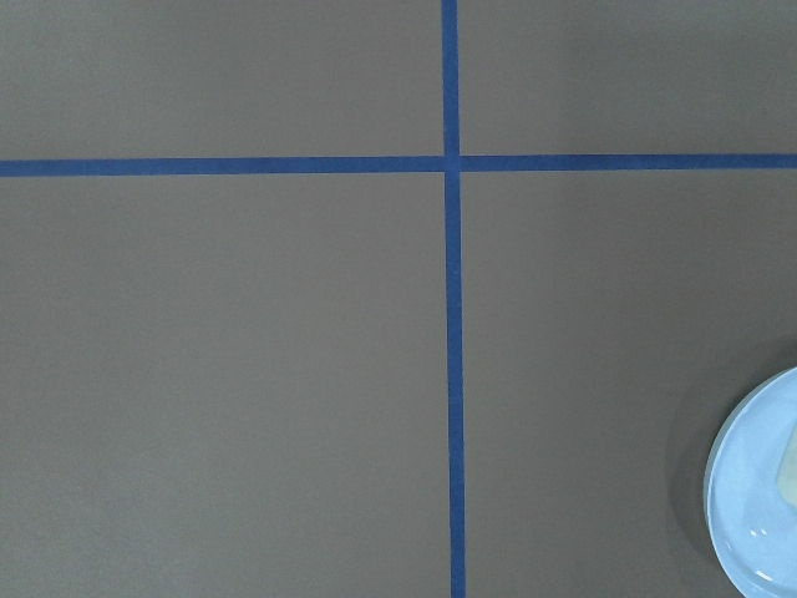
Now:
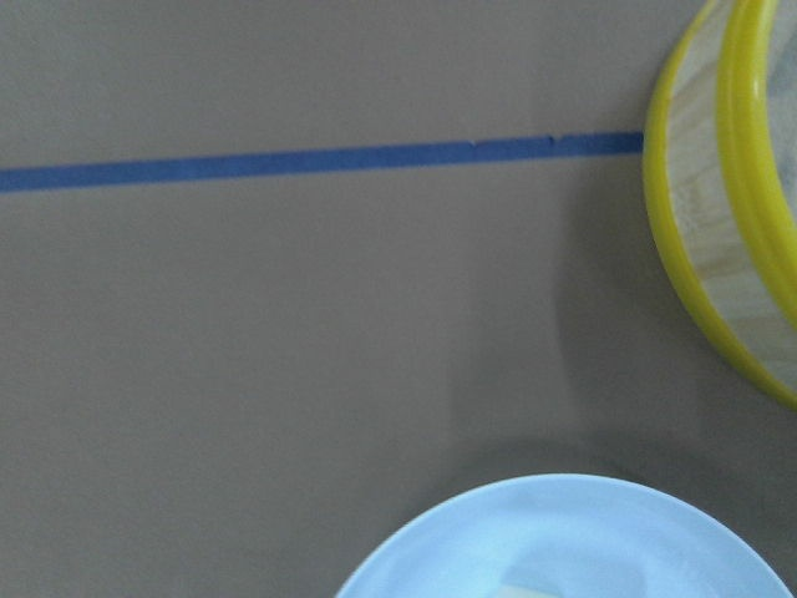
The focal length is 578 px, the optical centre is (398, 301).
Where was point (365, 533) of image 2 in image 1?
[718, 380]
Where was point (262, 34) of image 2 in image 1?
[679, 58]
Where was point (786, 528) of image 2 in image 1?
out of view
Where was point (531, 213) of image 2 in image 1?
out of view
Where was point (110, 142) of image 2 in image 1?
[577, 128]
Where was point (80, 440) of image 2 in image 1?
[555, 319]
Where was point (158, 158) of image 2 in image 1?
[609, 141]
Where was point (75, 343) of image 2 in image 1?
[553, 260]
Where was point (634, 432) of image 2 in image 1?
out of view
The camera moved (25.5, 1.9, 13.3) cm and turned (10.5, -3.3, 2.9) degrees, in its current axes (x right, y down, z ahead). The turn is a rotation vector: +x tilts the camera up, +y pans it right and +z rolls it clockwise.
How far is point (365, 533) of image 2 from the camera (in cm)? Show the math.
In image 1: (718, 380)
Lens distortion: small
With the camera's turn undone = (718, 380) rotated by (-10.5, 3.3, -2.9) degrees = (784, 478)
Disparity in x = 784 - 365 = 419 px
Pixels from centre = 784 - 398 = 386 px
Depth = (focal length * move right - pixels from centre * move ahead) / disparity = (578 * 25.5 - 386 * 13.3) / 419 = (14739 - 5133.8) / 419 = 9605.2 / 419 = 22.9 cm
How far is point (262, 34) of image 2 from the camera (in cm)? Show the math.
In image 1: (679, 58)
Lens distortion: small
With the camera's turn undone = (679, 58) rotated by (-10.5, 3.3, -2.9) degrees = (693, 156)
Disparity in x = 693 - 262 = 431 px
Pixels from centre = 693 - 398 = 295 px
Depth = (focal length * move right - pixels from centre * move ahead) / disparity = (578 * 25.5 - 295 * 13.3) / 431 = (14739 - 3923.5) / 431 = 10815.5 / 431 = 25.1 cm
